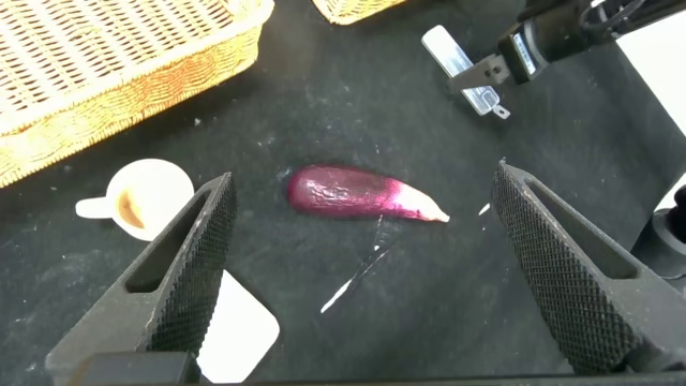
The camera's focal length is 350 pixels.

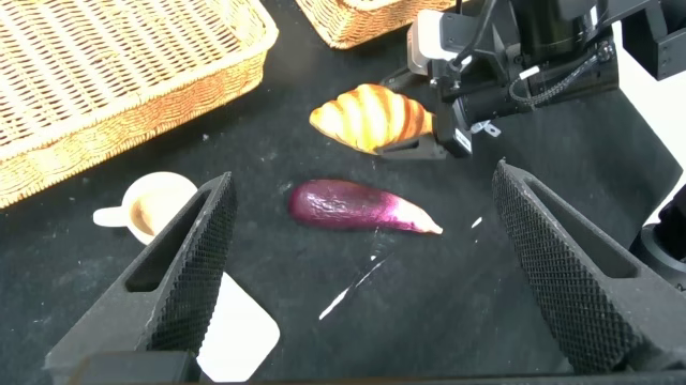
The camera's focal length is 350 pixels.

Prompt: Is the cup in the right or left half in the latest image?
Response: left

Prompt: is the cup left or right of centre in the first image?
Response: left

